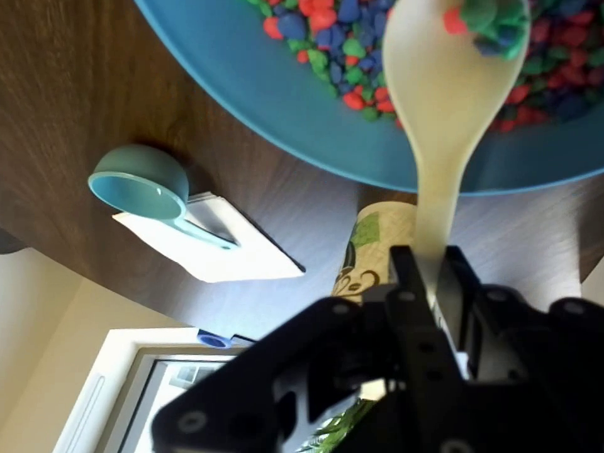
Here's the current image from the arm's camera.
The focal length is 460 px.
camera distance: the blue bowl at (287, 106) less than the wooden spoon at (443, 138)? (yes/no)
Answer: No
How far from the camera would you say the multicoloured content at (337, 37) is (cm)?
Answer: Roughly 15.9cm
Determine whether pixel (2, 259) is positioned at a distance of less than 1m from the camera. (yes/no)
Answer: No
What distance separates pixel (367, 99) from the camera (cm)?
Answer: Roughly 17.3cm
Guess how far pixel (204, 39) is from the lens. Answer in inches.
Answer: Roughly 6.0in
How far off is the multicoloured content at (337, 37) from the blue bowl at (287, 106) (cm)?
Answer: Roughly 3.0cm
